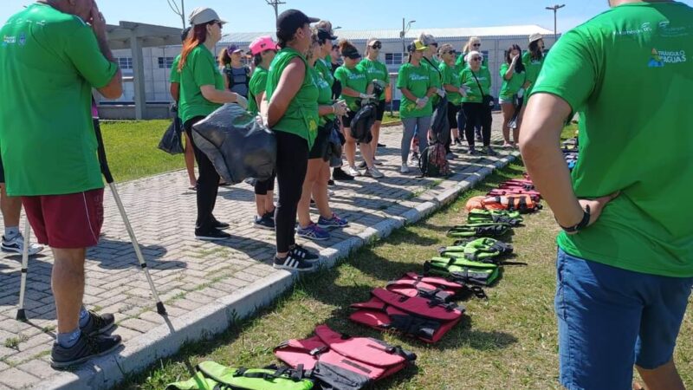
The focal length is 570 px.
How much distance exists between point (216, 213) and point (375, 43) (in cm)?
433

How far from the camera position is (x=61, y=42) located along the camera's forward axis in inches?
114

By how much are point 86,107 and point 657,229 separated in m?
2.86

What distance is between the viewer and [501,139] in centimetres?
1445

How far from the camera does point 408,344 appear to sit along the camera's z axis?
3.72m

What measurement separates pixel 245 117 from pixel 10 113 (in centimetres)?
169

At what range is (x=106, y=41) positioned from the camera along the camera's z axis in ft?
10.5

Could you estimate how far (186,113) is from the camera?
562 centimetres

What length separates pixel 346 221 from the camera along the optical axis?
638 cm

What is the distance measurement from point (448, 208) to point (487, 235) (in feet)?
5.07

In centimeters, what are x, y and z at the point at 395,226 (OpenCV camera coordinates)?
(55, 35, 639)

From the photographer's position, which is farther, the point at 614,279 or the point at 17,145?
the point at 17,145

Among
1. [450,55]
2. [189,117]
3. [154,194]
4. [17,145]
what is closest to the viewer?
[17,145]

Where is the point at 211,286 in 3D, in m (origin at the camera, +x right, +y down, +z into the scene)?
(-1.04, 0.71, 4.41)

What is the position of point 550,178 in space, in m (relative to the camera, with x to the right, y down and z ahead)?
(0.66, -0.05, 1.83)

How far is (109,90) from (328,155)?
2.87m

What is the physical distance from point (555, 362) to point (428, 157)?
6084 mm

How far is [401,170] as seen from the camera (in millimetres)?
9859

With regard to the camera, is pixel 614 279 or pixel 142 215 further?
pixel 142 215

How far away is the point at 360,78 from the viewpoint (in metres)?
9.18

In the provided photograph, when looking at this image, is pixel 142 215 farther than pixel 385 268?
Yes

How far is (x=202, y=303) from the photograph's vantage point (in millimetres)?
4047

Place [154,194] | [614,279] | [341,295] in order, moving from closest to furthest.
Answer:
[614,279]
[341,295]
[154,194]
